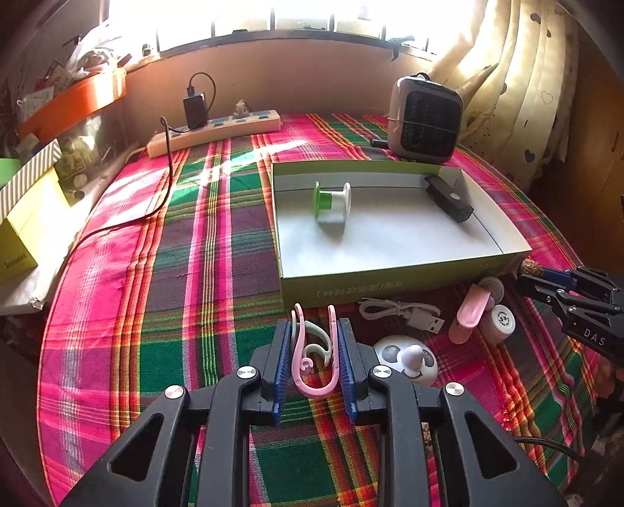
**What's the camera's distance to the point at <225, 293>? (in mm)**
That's 167 millimetres.

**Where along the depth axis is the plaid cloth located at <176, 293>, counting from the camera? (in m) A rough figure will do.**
Maybe 0.16 metres.

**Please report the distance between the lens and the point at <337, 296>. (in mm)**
That's 151 millimetres.

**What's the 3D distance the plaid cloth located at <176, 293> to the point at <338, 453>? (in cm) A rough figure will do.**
16 centimetres or so.

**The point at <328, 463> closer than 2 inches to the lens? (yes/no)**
No

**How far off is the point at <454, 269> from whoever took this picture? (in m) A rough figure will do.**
0.15 metres.

